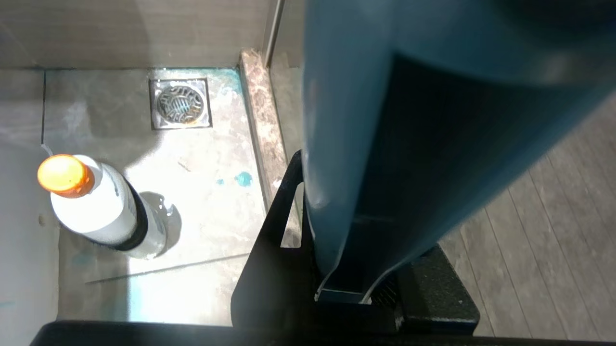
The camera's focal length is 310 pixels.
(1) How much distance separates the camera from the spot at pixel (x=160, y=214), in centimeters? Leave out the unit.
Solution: 48.4
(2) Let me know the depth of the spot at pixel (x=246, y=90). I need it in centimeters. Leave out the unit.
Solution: 57.1
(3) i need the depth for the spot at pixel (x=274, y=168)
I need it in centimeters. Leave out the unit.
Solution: 51.7
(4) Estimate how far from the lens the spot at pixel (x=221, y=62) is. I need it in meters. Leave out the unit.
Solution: 0.588
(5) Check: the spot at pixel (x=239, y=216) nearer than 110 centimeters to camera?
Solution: Yes
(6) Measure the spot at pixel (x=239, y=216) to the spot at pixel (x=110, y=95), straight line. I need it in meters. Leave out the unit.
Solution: 0.307
